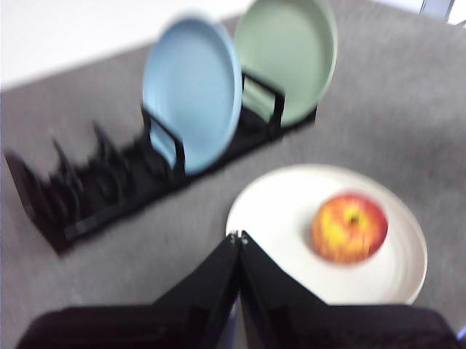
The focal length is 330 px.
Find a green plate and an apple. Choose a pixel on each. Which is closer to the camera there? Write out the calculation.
Green plate: pixel (285, 38), depth: about 48.5 cm
Apple: pixel (350, 225), depth: about 31.3 cm
Comparison: 31.3 < 48.5
Closer: apple
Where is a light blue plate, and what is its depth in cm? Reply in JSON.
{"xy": [191, 83], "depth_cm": 44.5}
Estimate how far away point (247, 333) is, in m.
0.11
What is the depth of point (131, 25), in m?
0.74
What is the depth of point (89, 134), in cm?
53.5
